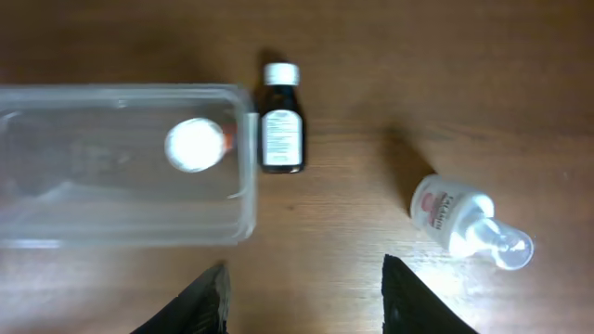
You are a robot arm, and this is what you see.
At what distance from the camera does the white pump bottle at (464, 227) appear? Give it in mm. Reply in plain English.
The distance from the camera to the white pump bottle at (464, 227) is 249 millimetres.
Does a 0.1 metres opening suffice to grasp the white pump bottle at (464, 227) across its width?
Yes
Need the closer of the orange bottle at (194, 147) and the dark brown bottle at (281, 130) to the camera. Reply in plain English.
Between the orange bottle at (194, 147) and the dark brown bottle at (281, 130), the one closer to the camera is the orange bottle.
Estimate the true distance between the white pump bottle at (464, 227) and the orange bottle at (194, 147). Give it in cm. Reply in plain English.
The direct distance between the white pump bottle at (464, 227) and the orange bottle at (194, 147) works out to 22 centimetres.
